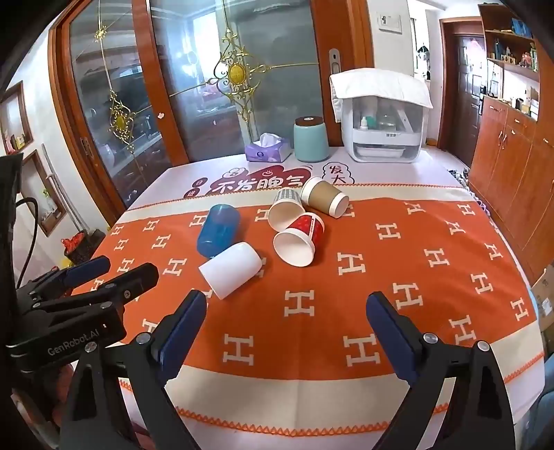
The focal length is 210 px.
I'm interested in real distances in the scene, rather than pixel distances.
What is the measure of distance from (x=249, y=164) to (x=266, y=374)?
664mm

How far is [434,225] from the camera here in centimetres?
39.2

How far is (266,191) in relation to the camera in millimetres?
571

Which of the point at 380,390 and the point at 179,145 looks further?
the point at 179,145

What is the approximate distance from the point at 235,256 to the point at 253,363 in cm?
17.1

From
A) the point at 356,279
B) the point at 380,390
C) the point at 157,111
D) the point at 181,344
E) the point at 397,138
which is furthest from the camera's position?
the point at 157,111

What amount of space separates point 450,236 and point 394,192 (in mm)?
192

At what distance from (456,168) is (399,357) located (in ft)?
10.228

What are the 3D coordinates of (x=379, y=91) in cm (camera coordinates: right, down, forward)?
(25.8, -40.4, 44.4)

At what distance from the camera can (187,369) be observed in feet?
0.834

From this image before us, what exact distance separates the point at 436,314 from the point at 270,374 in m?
0.268

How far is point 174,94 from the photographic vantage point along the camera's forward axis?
0.645 m

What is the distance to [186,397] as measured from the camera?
0.221 metres

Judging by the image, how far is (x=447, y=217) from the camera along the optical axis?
1.324 feet

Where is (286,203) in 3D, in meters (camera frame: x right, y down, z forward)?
(0.001, -0.066, 0.400)

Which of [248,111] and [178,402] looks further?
[248,111]

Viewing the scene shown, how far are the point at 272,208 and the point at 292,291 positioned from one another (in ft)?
0.527

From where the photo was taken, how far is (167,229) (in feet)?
1.678

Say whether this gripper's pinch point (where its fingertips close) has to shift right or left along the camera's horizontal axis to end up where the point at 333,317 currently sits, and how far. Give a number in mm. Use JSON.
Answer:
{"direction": "right", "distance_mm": 70}

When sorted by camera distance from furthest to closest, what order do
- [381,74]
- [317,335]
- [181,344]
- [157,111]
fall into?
[157,111] > [381,74] > [317,335] > [181,344]

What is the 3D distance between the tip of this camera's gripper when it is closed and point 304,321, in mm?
193

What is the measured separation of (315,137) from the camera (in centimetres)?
60.9

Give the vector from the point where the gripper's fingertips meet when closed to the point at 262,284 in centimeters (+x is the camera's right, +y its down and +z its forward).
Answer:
(-4.1, 4.3, 22.8)

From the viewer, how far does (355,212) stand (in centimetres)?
45.7

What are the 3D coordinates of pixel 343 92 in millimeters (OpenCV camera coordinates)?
(156, -396, 464)

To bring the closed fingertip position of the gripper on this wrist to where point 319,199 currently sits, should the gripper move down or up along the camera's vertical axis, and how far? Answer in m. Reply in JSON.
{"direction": "up", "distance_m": 0.115}
